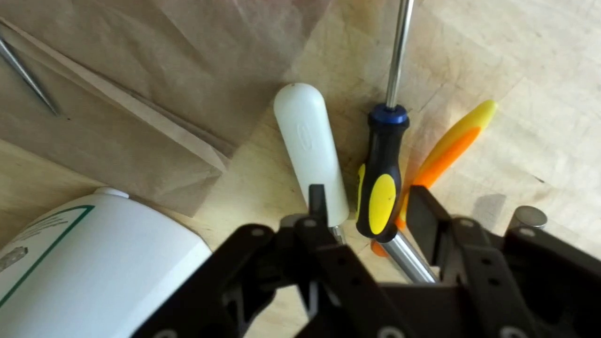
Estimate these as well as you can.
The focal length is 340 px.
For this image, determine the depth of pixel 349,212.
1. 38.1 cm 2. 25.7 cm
2
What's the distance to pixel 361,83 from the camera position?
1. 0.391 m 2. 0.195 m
2
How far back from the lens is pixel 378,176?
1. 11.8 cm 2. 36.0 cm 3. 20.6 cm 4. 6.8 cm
3
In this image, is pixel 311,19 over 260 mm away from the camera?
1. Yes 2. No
2
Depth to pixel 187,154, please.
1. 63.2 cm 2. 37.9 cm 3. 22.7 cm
3
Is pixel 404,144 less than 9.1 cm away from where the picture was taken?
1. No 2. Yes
1
